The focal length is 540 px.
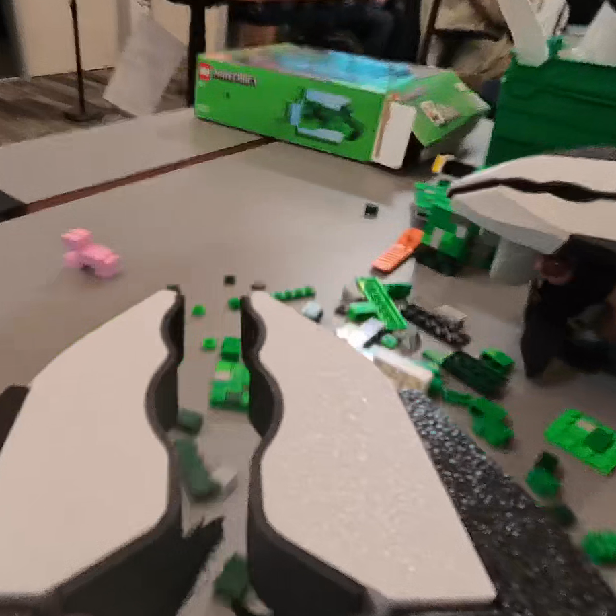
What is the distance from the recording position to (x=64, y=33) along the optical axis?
3880 mm

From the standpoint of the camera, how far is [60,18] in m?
3.808

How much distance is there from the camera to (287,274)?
0.411 metres

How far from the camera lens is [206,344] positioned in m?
0.318

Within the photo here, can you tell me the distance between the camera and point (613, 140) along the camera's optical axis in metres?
0.565

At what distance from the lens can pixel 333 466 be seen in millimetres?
81

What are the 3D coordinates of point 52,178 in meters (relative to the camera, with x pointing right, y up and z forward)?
(-0.256, 0.128, 0.504)

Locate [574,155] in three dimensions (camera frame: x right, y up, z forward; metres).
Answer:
(0.137, 0.081, 0.328)

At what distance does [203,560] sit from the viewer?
206 millimetres

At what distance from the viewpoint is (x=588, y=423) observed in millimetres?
313

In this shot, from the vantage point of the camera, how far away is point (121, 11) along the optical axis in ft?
13.795

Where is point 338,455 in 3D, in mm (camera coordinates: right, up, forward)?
(4, -22, 83)
